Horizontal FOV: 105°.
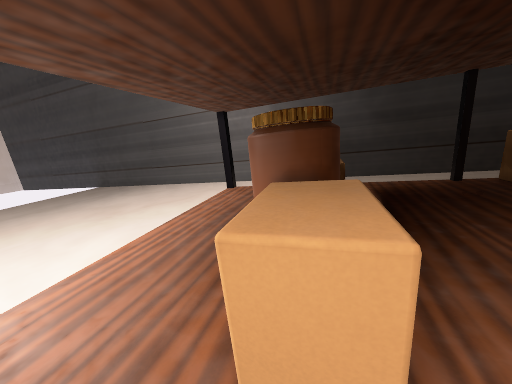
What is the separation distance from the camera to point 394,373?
0.168 metres

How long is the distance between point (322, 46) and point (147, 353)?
2.483ft

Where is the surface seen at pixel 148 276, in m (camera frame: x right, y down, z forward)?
(-0.274, 0.215, 0.504)

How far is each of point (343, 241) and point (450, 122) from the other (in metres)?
2.064

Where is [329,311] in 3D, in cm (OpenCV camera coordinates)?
(6.4, 10.4, 17.1)

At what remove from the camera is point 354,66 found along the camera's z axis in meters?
0.708

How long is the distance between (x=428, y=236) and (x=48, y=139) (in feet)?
14.514

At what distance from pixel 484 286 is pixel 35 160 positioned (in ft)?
16.168

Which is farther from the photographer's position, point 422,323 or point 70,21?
point 70,21

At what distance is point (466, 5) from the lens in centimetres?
40.6

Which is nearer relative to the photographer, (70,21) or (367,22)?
(70,21)

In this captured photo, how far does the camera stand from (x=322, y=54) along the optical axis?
57.5cm

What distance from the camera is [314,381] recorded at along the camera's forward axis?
7.76 inches

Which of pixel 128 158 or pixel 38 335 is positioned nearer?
pixel 38 335

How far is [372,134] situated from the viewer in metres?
1.700

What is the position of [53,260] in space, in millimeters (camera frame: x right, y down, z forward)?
(-853, 289, 832)

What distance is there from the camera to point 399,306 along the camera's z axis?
15.2 cm

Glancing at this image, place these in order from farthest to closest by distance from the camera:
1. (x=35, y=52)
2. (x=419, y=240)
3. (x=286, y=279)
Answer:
(x=419, y=240) → (x=35, y=52) → (x=286, y=279)

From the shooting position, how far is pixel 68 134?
280.8 centimetres

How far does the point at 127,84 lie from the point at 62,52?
0.767 ft

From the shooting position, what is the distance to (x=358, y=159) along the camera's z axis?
1782 millimetres

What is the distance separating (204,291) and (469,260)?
59.1cm

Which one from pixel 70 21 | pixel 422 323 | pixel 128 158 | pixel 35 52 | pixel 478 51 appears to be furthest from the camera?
pixel 128 158
